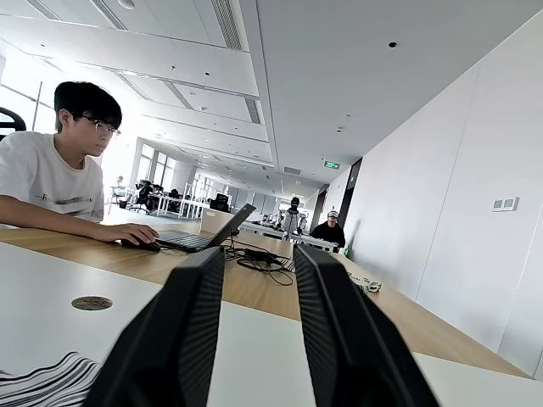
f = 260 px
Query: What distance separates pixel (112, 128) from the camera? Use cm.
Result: 84.1 centimetres.
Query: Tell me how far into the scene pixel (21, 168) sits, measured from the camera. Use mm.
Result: 734 millimetres.
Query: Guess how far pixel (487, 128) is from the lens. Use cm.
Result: 151.4 centimetres.
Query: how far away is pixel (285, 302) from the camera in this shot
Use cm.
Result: 51.5 centimetres.
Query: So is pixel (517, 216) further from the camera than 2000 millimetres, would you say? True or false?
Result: False.
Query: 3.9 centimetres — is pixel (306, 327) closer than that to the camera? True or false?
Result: False.
